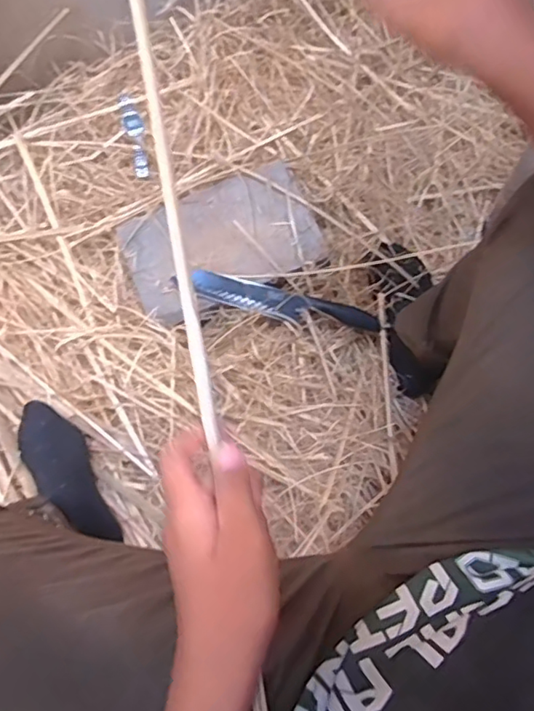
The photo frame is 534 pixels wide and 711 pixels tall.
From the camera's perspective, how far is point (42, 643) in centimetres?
34.2

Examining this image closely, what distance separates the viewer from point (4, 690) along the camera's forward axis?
333 millimetres

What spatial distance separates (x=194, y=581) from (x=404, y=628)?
15.9 centimetres

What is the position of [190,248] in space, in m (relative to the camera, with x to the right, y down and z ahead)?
(-0.112, -0.156, 0.822)

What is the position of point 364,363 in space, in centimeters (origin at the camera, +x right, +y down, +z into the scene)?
(14.4, 1.1, 82.5)

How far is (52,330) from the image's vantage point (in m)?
0.86

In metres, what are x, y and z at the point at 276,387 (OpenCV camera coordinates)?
(0.014, 0.046, 0.802)

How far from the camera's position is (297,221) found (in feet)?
2.63

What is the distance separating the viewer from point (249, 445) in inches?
29.80

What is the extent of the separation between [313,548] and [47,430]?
0.39 m

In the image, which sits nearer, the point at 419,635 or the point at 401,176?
the point at 419,635

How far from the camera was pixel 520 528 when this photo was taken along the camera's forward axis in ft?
1.40

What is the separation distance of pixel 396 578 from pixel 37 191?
2.565 ft

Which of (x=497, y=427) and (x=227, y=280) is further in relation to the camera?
(x=227, y=280)

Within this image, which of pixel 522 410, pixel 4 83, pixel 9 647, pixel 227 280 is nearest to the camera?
pixel 9 647

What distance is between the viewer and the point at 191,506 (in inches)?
12.66

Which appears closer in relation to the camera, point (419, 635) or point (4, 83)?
point (419, 635)

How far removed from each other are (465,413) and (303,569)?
19.4 cm

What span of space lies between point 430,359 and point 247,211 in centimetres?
34.0

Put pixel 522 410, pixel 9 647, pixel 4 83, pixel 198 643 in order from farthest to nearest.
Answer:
pixel 4 83
pixel 522 410
pixel 9 647
pixel 198 643

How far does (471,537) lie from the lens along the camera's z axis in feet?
1.44

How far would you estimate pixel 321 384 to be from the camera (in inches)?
31.74

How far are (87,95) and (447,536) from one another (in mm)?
877
